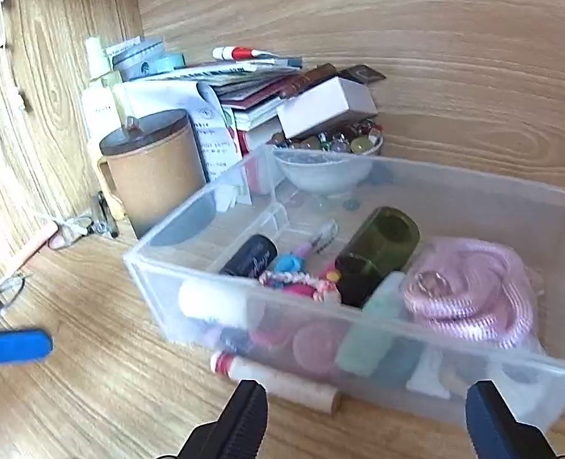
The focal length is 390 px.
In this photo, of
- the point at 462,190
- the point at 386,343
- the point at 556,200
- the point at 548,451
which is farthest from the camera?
the point at 462,190

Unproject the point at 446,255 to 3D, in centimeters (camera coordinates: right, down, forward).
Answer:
(9.5, 1.4, 21.7)

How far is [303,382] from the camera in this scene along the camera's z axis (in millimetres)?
203

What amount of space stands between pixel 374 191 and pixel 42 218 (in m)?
0.417

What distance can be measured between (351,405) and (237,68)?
0.295 m

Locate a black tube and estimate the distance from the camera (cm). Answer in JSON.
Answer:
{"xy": [251, 255], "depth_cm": 28.4}

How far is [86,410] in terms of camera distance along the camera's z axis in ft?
0.749

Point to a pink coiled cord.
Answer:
(474, 290)

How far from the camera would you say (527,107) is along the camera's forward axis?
0.974 ft

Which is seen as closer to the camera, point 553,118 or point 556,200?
point 556,200

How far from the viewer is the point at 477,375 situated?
0.141 m

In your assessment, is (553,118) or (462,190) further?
(553,118)

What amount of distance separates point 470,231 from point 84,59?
0.505 m

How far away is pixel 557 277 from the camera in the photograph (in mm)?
219

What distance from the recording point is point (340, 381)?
0.196 m

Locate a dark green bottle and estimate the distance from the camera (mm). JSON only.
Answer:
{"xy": [381, 242], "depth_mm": 248}

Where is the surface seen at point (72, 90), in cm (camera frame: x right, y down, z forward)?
(-28.2, -19.0, 44.7)

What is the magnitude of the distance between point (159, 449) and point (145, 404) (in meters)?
0.037

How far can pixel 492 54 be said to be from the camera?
0.966ft

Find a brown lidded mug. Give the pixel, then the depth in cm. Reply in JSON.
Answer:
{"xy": [155, 169], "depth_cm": 33.1}

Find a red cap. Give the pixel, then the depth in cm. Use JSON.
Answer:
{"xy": [224, 364], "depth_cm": 22.5}

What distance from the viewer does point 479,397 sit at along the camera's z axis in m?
0.088
